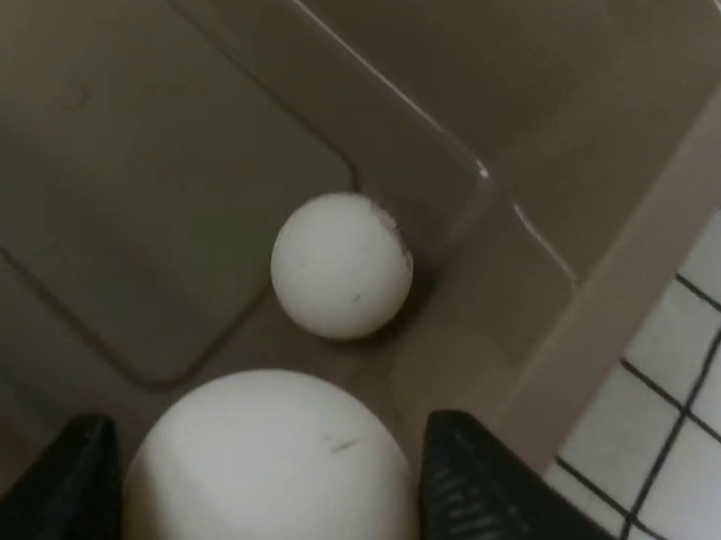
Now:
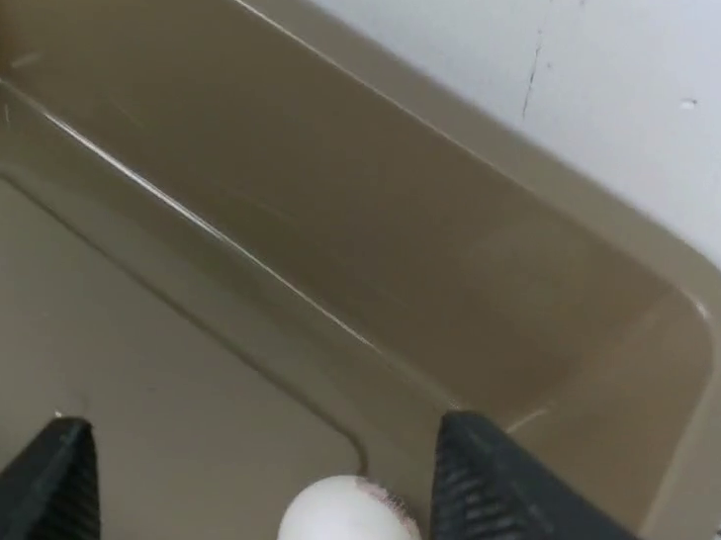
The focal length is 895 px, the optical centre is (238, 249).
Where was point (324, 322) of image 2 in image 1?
[332, 49]
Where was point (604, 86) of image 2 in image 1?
out of view
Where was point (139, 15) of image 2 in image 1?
out of view
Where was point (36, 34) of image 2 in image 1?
out of view
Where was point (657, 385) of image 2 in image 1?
[666, 102]
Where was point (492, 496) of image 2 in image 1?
on the gripper
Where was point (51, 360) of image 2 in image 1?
[53, 50]
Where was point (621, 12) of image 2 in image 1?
out of view
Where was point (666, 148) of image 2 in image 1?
out of view
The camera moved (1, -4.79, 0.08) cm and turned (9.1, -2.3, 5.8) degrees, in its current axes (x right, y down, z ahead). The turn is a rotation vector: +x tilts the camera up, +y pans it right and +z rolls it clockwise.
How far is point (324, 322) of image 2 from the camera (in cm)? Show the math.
Same point in image 1: (332, 49)
Lens distortion: small
Without the rotation = (332, 49) rotated by (-9.1, 2.3, -5.8) degrees = (353, 183)
Shift in y = 183 - 322 = -139 px
Pixels from centre = 183 - 249 = -66 px
Depth = (focal length * move down - pixels from centre * move ahead) / shift = (895 * (-4.79) - (-66) * 0.08) / (-139) = (-4287.05 - (-5.28)) / (-139) = -4281.77 / (-139) = 30.8 cm
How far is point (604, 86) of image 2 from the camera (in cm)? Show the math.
Same point in image 1: out of view, so can't triangulate
Depth by eye ≈ 24.8 cm
